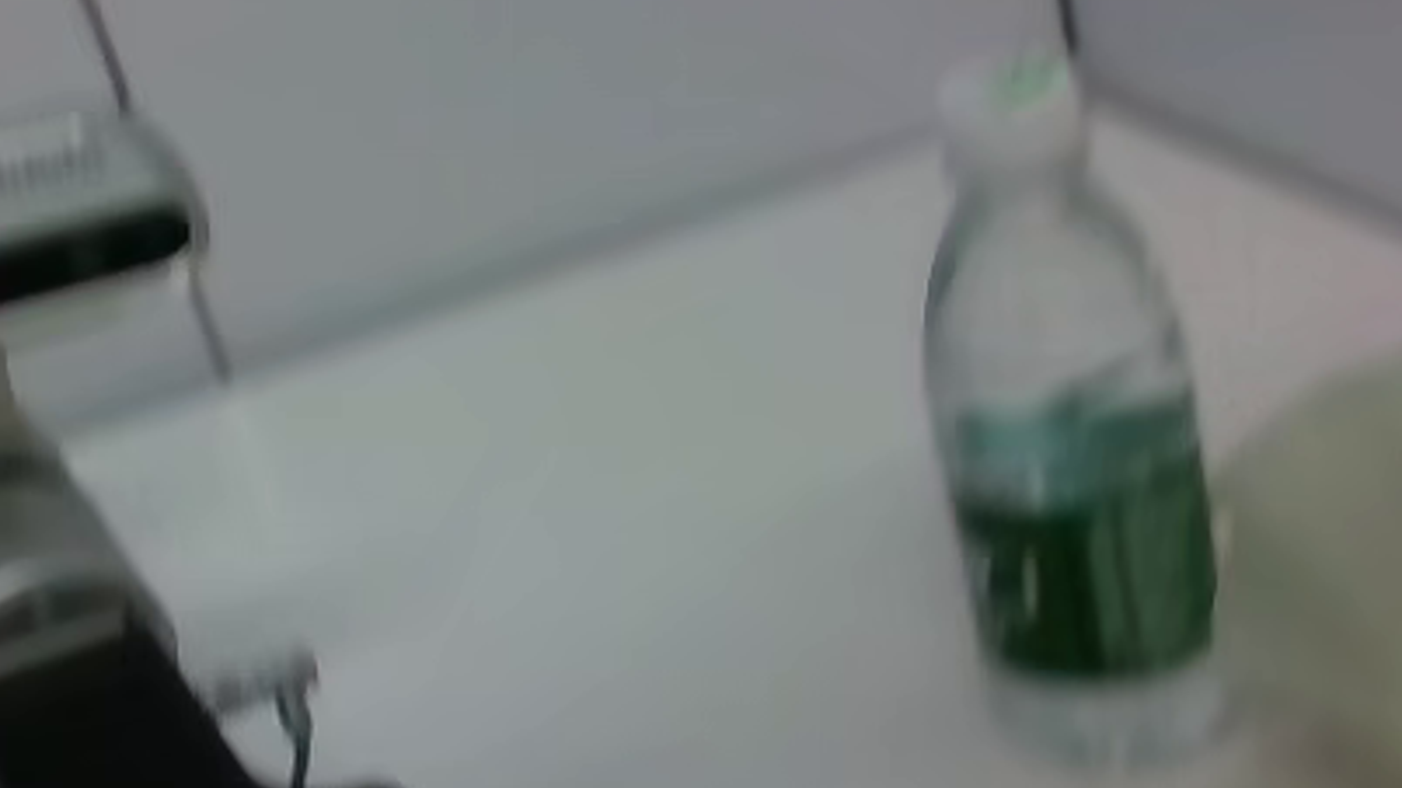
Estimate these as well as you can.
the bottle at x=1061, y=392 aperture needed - 5.8cm
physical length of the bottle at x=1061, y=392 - 17.5cm
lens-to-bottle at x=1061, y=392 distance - 47.8cm
